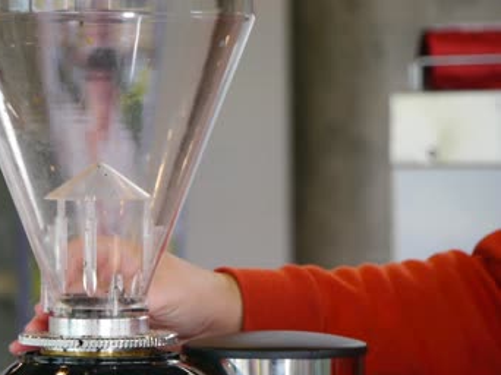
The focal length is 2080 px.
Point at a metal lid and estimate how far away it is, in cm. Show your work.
Pixel: (276, 346)
Edge pixels: (183, 347), (366, 346)
Span in pixels = sqrt((366 - 183)^2 + (347 - 346)^2) = 183 px
Physical span ≈ 13.4 cm
Distance = focal length * physical span / span in pixels = 2080 * 13.4 / 183 = 152.3 cm
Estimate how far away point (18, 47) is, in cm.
145.7
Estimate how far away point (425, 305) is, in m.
1.767
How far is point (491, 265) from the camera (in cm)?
178.9
